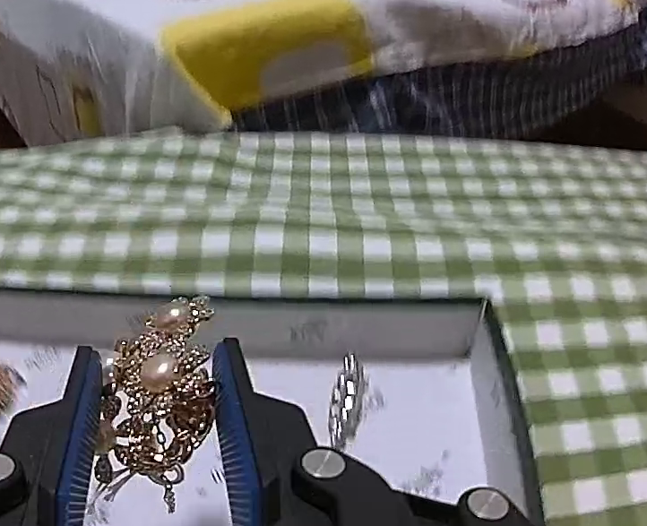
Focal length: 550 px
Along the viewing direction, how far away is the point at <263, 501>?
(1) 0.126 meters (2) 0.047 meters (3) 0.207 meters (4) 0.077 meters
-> (4) 0.077 meters
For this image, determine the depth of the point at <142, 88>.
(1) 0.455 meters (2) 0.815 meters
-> (1) 0.455 meters
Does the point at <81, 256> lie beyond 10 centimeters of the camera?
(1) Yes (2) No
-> (1) Yes
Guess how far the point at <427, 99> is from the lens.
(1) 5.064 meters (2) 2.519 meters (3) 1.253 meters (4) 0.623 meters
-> (4) 0.623 meters
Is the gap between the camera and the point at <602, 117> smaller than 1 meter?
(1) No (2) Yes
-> (1) No
